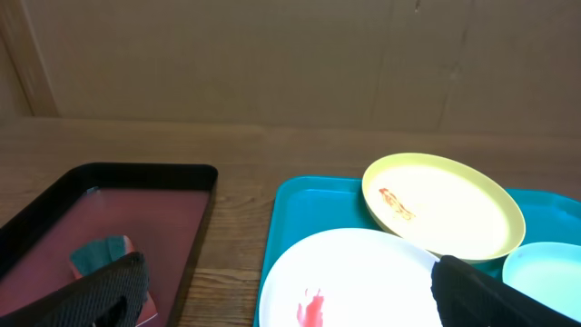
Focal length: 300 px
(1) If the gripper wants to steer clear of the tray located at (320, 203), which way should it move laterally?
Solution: left
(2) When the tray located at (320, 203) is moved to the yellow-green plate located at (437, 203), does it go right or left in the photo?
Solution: right
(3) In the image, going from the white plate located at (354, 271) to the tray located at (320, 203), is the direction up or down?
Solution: up
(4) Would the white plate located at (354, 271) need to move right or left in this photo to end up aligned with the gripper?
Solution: left
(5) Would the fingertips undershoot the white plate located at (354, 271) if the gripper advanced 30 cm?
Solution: No
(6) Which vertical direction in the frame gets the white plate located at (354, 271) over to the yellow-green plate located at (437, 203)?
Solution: up
